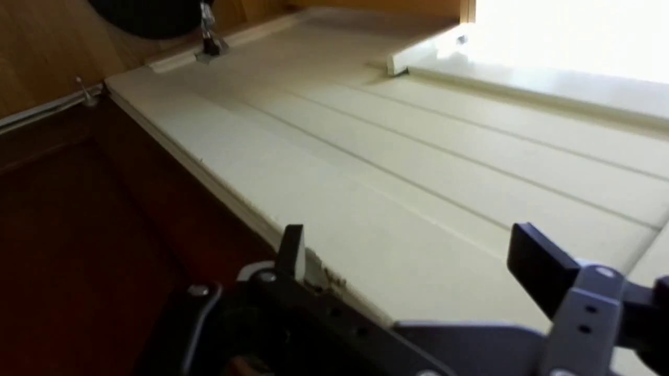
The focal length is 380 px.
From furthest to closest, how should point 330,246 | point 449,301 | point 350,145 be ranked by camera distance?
point 350,145 → point 330,246 → point 449,301

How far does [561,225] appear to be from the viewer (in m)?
0.364

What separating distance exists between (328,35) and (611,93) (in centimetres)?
71.9

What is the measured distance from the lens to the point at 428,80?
2.282 ft

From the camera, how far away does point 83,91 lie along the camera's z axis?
39.50 inches

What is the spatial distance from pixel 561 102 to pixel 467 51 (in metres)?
0.258

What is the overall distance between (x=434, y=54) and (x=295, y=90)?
28.3 centimetres

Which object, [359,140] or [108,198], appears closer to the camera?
[359,140]

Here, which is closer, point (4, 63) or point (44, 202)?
point (44, 202)

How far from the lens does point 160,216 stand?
53.4 cm

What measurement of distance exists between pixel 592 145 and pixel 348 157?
0.968 feet

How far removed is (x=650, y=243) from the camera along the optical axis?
33.1cm

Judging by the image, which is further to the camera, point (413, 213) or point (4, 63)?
point (4, 63)

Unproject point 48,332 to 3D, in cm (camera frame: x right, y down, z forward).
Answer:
(-32.3, 15.9, 43.1)

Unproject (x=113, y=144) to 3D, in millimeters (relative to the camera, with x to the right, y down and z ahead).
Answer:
(-447, -93, 767)

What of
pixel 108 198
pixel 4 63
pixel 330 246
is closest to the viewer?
pixel 330 246

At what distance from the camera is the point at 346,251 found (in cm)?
36.2

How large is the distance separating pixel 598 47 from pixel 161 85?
88.7cm

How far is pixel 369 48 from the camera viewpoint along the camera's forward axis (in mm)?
896

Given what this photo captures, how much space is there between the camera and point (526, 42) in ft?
2.417

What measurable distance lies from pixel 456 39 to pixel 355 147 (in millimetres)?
397

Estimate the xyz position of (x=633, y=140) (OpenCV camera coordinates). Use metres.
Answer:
(0.348, -0.060, 0.452)

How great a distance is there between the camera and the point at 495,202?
1.332 feet
